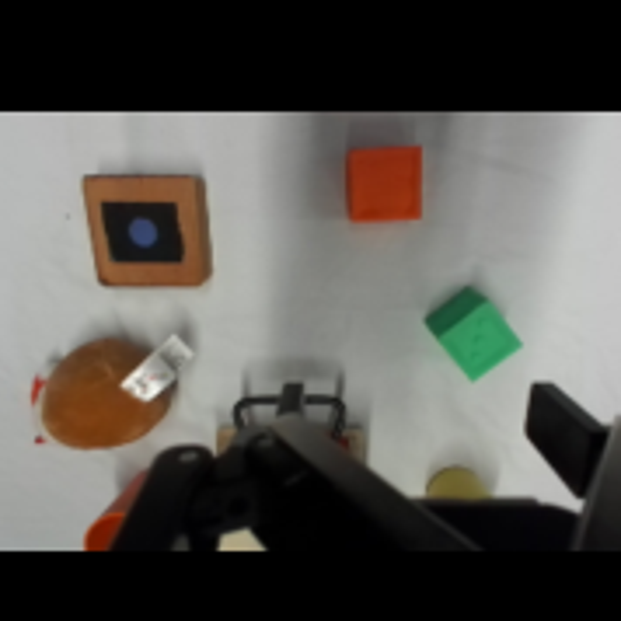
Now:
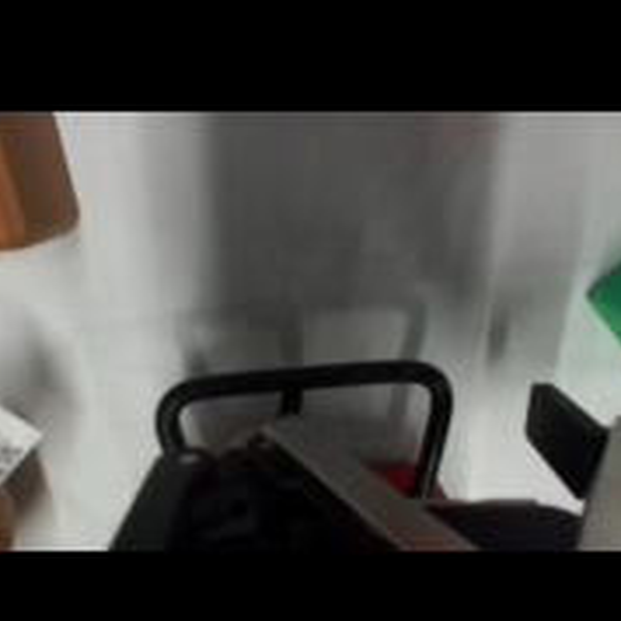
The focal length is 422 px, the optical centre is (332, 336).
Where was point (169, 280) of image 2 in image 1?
[243, 300]
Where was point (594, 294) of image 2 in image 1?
[425, 320]
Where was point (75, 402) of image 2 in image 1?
[196, 349]
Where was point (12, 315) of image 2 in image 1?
[178, 309]
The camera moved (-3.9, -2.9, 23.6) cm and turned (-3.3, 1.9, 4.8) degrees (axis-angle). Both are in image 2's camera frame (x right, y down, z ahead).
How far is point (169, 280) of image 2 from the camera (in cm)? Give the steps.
Same point in image 1: (243, 300)
Lens distortion: small
Corrected for the turn = (243, 300) rotated by (3.3, -1.9, -4.8) degrees = (224, 283)
Shift in x = 224 - 169 = 55 px
Pixels from centre = 224 - 332 = -108 px
Depth = (focal length · move right - pixels from centre · move ahead) / shift = (422 · (-3.9) - (-108) · 23.6) / 55 = (-1645.8 - (-2548.8)) / 55 = 903 / 55 = 16.4 cm
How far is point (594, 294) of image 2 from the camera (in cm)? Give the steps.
Same point in image 1: (425, 320)
Lens distortion: small
Corrected for the turn = (425, 320) rotated by (3.3, -1.9, -4.8) degrees = (408, 289)
Shift in x = 408 - 594 = -186 px
Pixels from centre = 408 - 332 = 76 px
Depth = (focal length · move right - pixels from centre · move ahead) / shift = (422 · (-3.9) - 76 · 23.6) / (-186) = (-1645.8 - 1793.6) / (-186) = -3439.4 / (-186) = 18.5 cm
